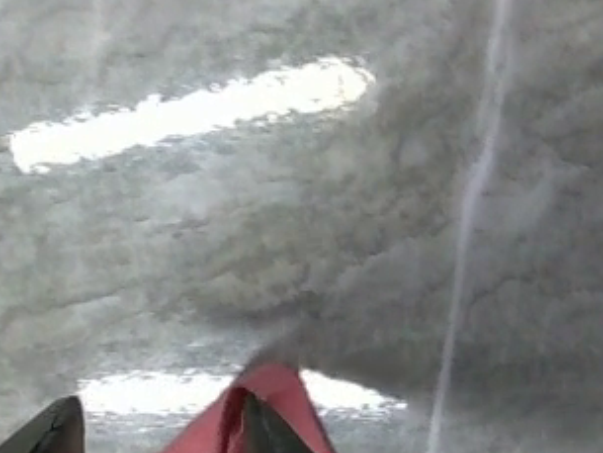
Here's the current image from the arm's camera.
### Compute the depth of the surface at (299, 192) in camera coordinates. [m] Format: JSON
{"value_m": 0.154}

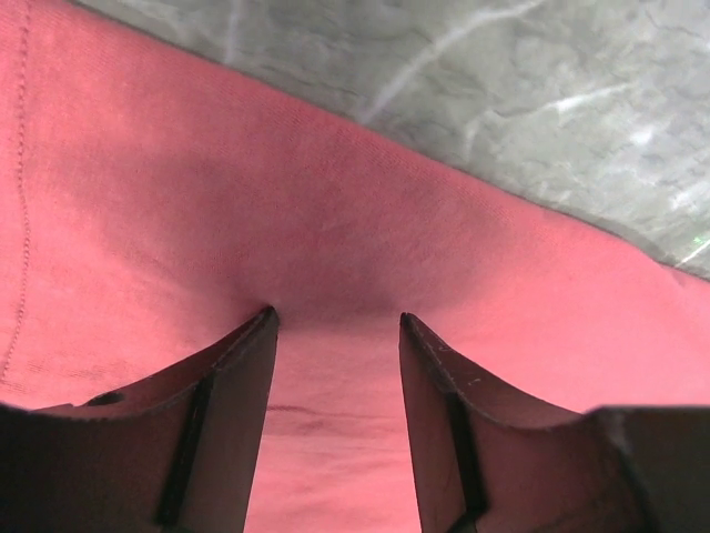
### Compute the depth of the surface at (198, 338) in camera coordinates. [m] Format: JSON
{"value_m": 0.153}

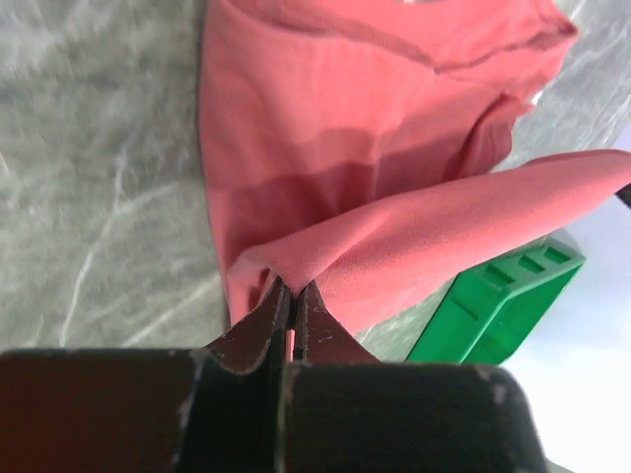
### Compute the depth of the surface at (384, 50) in camera coordinates. [m] Format: JSON
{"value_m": 0.182}

